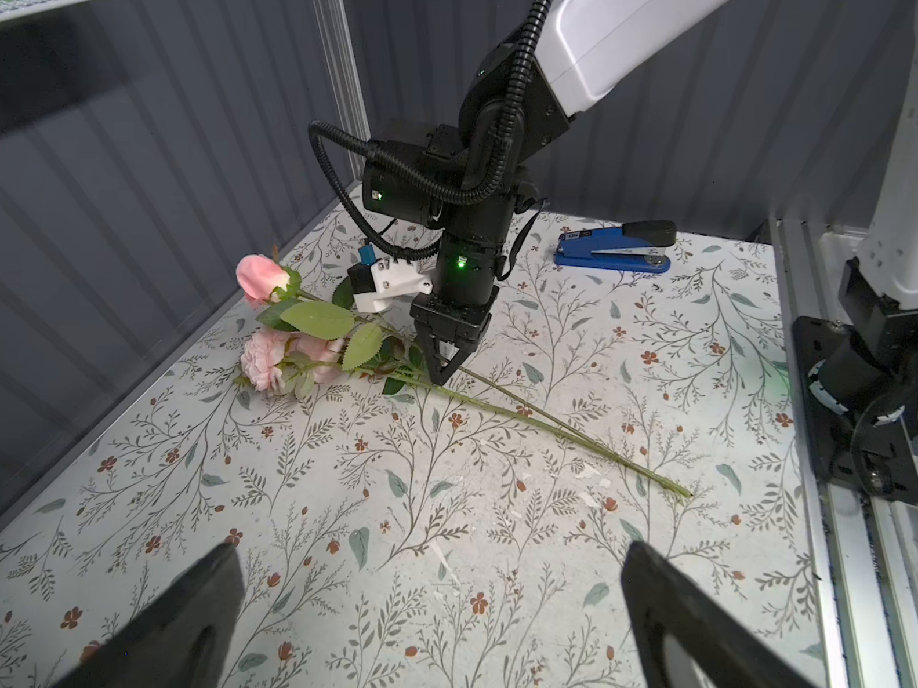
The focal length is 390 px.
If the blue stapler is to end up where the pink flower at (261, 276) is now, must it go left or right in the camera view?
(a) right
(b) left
b

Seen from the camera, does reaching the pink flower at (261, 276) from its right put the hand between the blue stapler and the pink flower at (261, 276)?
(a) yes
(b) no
a

